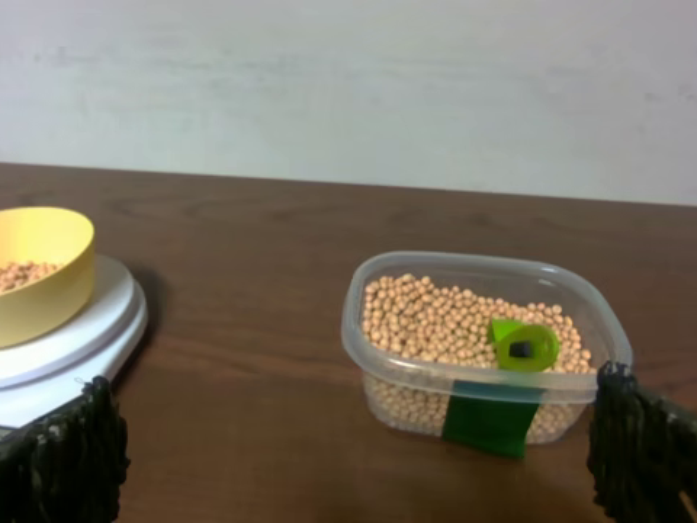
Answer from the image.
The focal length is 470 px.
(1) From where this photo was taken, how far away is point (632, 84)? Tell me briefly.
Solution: 509 millimetres from the camera.
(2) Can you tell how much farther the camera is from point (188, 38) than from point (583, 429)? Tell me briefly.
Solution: That's about 241 millimetres.
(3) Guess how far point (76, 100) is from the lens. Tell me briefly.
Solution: Looks like 586 millimetres.
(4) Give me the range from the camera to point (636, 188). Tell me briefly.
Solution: It's about 571 millimetres away.
